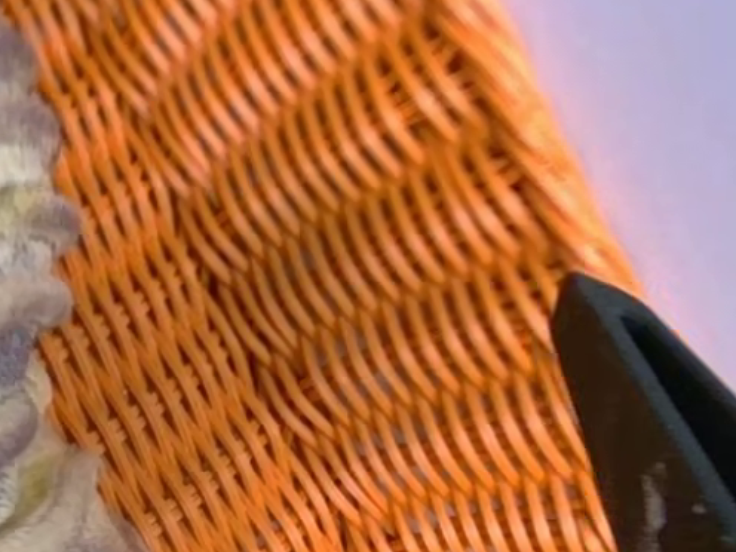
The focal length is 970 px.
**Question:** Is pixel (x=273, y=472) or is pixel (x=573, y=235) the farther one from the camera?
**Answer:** Pixel (x=273, y=472) is further.

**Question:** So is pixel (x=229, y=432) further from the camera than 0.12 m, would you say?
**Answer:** Yep.

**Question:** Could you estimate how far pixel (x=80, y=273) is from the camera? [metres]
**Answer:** The depth is 0.209 m.

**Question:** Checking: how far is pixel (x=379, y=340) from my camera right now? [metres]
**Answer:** Depth: 0.214 m.

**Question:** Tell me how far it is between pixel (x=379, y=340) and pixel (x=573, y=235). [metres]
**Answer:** That's roughly 0.049 m.

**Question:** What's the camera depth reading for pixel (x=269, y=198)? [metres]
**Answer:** Maybe 0.211 m.

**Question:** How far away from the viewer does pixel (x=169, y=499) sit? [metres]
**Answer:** Depth: 0.215 m.

